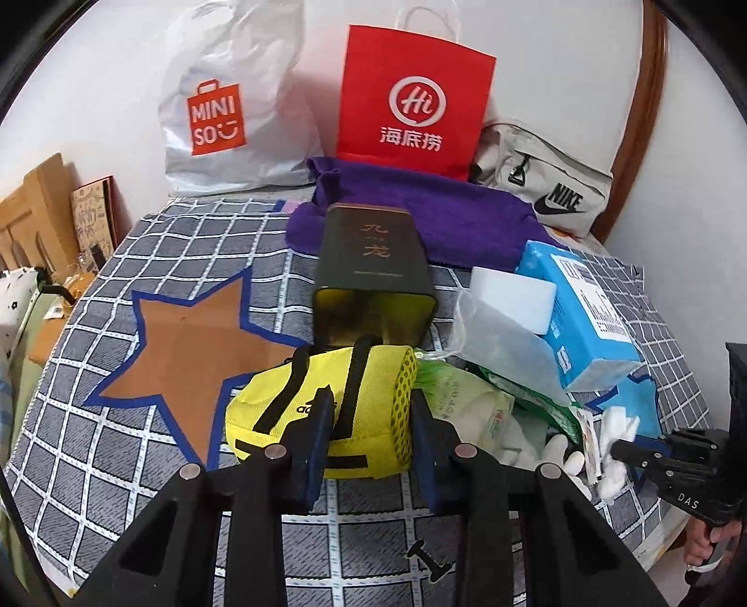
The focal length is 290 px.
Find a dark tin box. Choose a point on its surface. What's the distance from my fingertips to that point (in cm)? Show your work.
Where the fingertips would meet: at (368, 399), depth: about 13.1 cm
Dark tin box: at (374, 285), depth: about 17.1 cm
Ahead = object depth - fingertip depth = 17.1 - 13.1 = 4.0 cm
Right of the fingertips: about 0.4 cm
Down from the fingertips: about -5.8 cm
Distance = sqrt(ahead^2 + right^2 + down^2) = sqrt(4.0^2 + 0.4^2 + (-5.8)^2) = 7.1 cm
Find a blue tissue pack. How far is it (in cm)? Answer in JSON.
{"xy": [589, 340], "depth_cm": 18.0}
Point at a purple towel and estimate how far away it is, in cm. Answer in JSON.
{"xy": [468, 226], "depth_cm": 37.3}
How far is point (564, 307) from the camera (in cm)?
21.1
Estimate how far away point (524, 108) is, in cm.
40.7
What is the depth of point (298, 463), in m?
0.072
